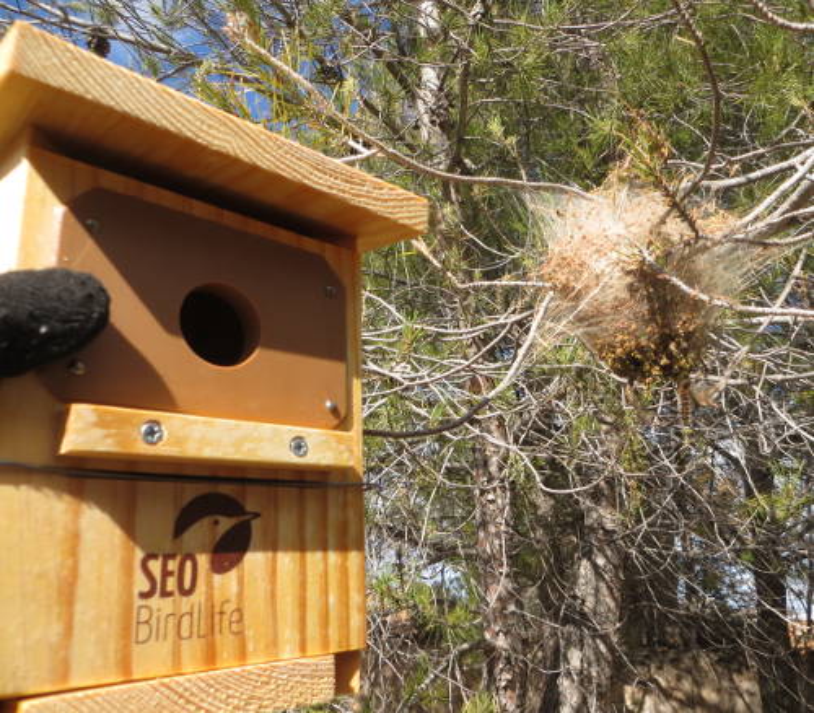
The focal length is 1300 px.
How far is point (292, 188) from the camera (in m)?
0.600
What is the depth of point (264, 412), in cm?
58.3
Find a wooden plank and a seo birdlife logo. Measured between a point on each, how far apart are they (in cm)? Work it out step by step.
Wooden plank: pixel (199, 440), depth: about 53.6 cm
Seo birdlife logo: pixel (188, 575), depth: about 54.5 cm
Difference in the image plane: about 5.8 cm
Depth difference = 54.5 - 53.6 = 0.9 cm
Straight-line distance = sqrt(difference in the image plane^2 + depth difference^2) = sqrt(5.8^2 + 0.9^2) = 5.9 cm
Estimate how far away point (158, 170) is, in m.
0.581
